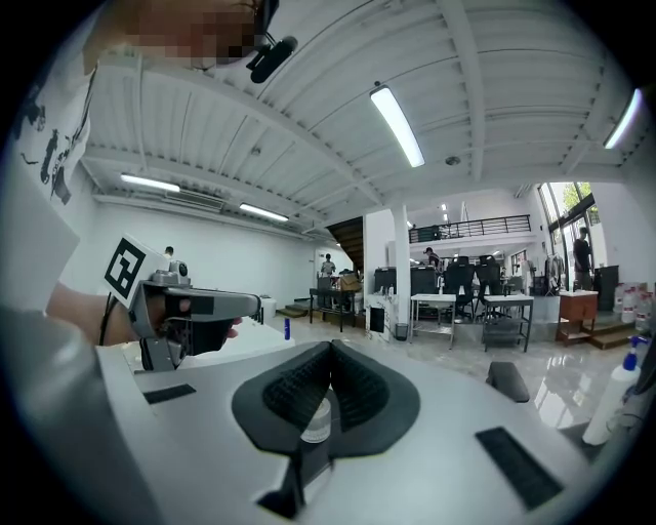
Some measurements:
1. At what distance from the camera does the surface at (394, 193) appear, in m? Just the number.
3.184
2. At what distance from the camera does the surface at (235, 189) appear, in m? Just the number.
2.719
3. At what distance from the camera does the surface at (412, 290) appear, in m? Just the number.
3.077
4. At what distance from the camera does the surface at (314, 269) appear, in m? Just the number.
6.358
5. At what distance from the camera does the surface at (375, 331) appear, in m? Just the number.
2.752
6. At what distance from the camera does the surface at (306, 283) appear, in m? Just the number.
6.130
